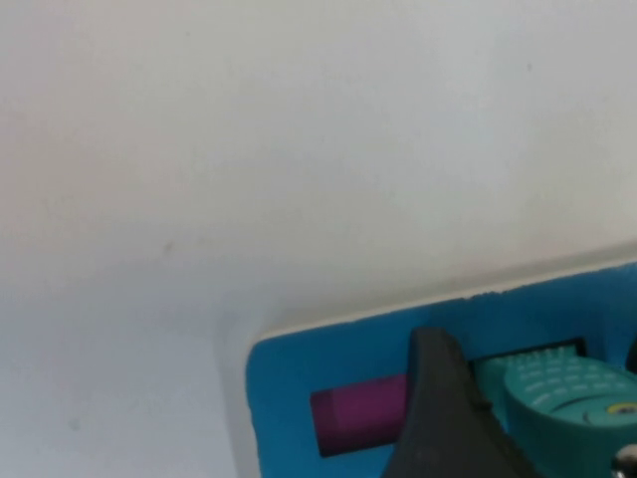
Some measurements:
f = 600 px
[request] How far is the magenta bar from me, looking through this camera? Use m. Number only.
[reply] 0.130
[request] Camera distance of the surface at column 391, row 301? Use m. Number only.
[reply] 0.133
